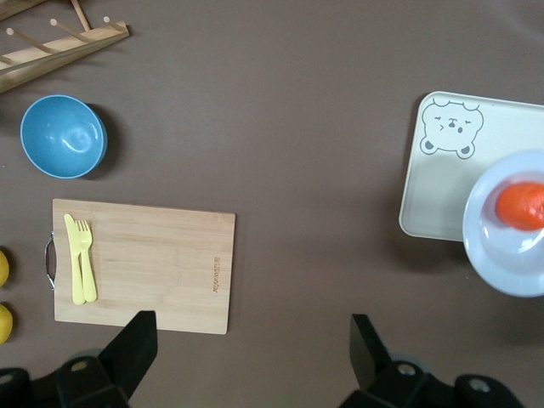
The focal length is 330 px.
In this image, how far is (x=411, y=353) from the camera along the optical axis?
668mm

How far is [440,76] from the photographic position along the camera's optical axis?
58.7 centimetres

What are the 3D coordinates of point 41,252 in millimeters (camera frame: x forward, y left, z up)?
(615, 440, -84)

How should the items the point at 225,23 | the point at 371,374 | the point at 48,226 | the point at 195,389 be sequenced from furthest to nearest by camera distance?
the point at 195,389 → the point at 48,226 → the point at 225,23 → the point at 371,374

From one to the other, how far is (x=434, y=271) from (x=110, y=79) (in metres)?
0.70

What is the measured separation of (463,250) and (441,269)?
56mm

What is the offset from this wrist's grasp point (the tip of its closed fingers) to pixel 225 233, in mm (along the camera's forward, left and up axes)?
(443, 80, 15)

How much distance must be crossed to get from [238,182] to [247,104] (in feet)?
0.46

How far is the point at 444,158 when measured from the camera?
608mm

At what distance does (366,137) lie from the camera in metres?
0.60

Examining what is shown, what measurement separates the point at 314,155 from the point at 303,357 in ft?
1.32

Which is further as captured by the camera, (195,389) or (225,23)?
(195,389)

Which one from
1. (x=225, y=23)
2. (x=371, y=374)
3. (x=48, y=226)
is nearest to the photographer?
(x=371, y=374)

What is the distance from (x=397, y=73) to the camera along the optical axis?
0.58m

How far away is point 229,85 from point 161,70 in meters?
0.12

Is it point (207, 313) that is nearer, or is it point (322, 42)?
point (322, 42)

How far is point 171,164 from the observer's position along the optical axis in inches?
23.55

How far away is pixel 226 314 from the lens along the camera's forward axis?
63.4cm

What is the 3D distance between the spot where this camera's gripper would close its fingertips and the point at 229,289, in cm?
47.7

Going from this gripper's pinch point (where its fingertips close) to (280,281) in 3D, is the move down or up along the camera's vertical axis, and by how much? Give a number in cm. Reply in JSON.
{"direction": "down", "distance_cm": 8.1}

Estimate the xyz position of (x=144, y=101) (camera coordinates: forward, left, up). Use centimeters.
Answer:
(58.0, 23.1, 18.8)

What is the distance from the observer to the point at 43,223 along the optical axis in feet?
1.99

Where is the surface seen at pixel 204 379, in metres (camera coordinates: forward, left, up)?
(0.665, 0.143, -0.349)

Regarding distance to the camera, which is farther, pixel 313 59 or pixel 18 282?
pixel 18 282

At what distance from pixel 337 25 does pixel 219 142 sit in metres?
0.29

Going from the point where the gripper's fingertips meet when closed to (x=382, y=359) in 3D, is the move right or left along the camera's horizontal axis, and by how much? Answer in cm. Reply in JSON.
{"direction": "right", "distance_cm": 4.8}

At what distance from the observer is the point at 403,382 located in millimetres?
99
